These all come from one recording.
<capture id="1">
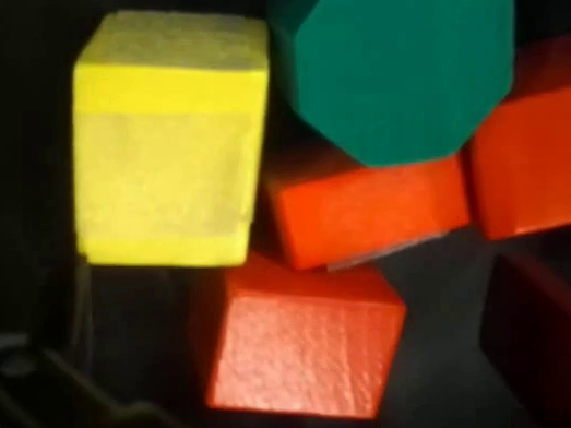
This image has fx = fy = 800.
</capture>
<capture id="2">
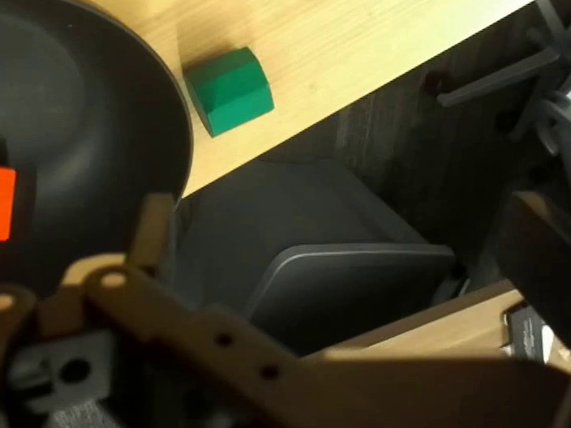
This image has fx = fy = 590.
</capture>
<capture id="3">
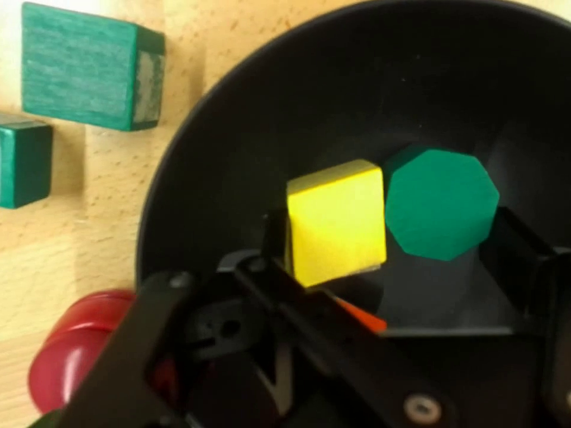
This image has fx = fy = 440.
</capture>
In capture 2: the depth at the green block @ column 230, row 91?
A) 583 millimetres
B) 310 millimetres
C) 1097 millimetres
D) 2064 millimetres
B
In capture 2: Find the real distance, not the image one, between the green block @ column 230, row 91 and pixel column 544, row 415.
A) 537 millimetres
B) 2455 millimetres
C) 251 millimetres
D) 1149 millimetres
C
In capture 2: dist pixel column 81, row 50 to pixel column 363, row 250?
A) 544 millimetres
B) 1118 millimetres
B
